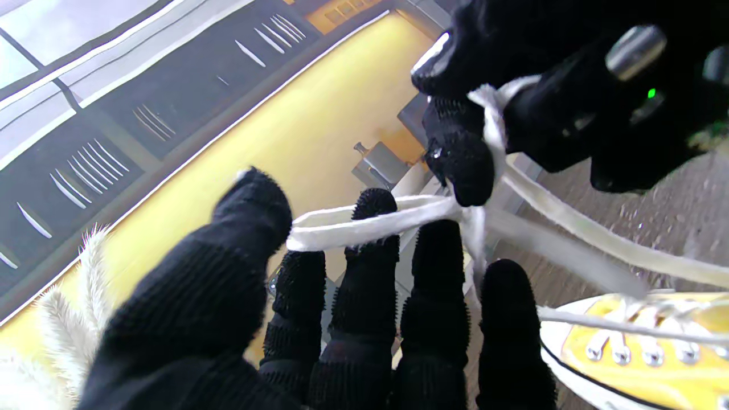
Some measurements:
- How big is the depth gap between the spot at (385, 24) and the spot at (44, 263)? Use cm. Leave out the unit.
= 20.1
- How big is the depth gap between the spot at (49, 107) and the spot at (464, 106)? Use cm. Leave out the unit.
= 45.7
- Please report the distance between the lens and the spot at (46, 119). Use cm. Leave out the unit.
= 55.9
- Report the depth value at the spot at (41, 148). Use cm. Leave out the unit.
= 54.6
- the depth at the spot at (157, 91)? Use cm. Leave out the unit.
= 60.3
- Quick check: how far is the spot at (385, 24) from the spot at (46, 119)? Use cm. Leave out the unit.
= 70.5
